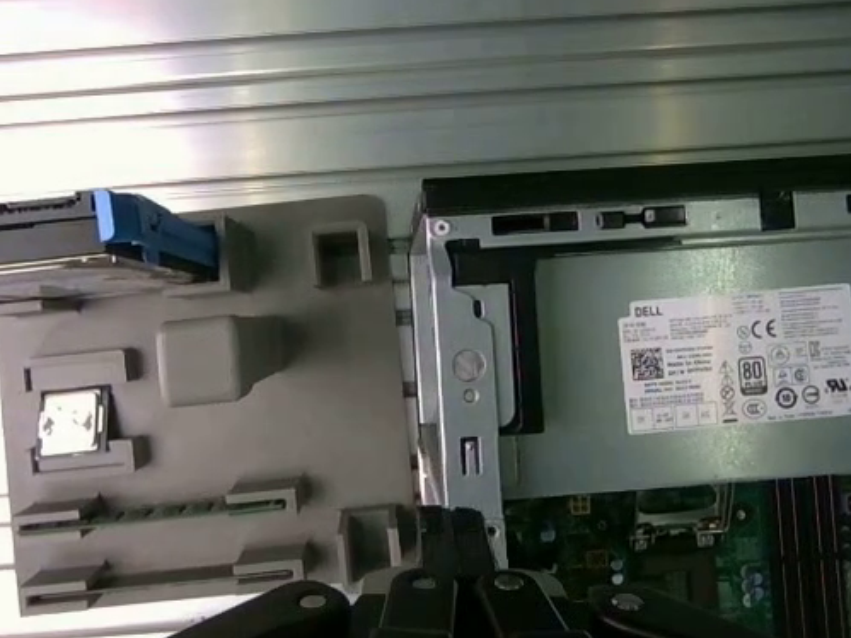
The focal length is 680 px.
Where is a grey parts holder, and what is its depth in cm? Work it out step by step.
Pixel: (256, 519)
Edge pixels: (5, 423), (402, 386)
Size in the image = sqrt((402 - 5)^2 + (423 - 386)^2) = 399 px
True size ≈ 21.7 cm
Depth = focal length * true size / size in the image = 680 * 21.7 / 399 = 37.0 cm
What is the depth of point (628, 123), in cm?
38.2
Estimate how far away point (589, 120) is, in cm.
38.2
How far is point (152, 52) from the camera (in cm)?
38.0
